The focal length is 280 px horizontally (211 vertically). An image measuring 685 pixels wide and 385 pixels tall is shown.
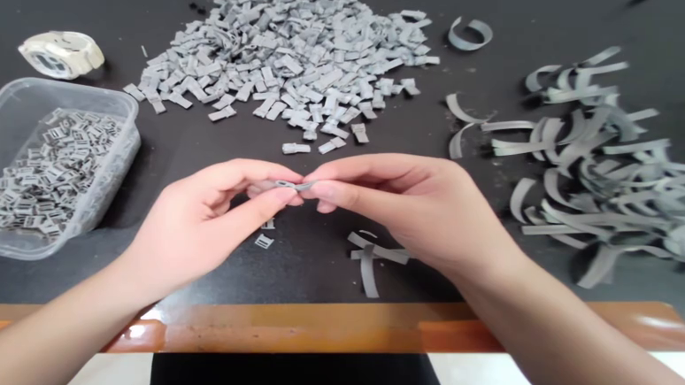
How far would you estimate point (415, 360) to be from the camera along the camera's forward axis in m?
0.393

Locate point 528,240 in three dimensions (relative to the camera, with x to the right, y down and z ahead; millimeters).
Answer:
(152, 53, 306)

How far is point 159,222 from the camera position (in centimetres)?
12.9

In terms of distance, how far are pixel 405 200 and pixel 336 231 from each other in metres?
0.107

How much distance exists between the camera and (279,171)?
0.531 feet

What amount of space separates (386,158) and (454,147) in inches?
6.16

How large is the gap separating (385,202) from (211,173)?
0.097 metres

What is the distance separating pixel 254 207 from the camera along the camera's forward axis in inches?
5.80

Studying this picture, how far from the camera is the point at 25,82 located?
0.145 metres

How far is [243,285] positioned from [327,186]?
5.55 inches

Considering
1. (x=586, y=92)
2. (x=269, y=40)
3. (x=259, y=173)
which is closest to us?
(x=259, y=173)

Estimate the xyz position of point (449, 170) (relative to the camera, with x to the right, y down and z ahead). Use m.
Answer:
(0.054, -0.017, 0.173)

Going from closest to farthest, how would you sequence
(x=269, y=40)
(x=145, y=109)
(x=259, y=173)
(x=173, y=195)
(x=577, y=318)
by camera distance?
(x=173, y=195), (x=259, y=173), (x=577, y=318), (x=145, y=109), (x=269, y=40)

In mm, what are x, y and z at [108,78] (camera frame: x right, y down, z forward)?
(-250, -167, 235)

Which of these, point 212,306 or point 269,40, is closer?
point 212,306

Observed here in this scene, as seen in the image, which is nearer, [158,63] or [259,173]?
[259,173]

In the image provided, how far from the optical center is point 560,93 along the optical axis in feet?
1.126

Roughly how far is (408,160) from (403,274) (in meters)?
0.151

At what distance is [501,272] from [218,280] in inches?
7.35

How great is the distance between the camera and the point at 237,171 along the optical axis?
14.8cm

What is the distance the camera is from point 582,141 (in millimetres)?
334

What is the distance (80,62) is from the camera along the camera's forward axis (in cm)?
19.6
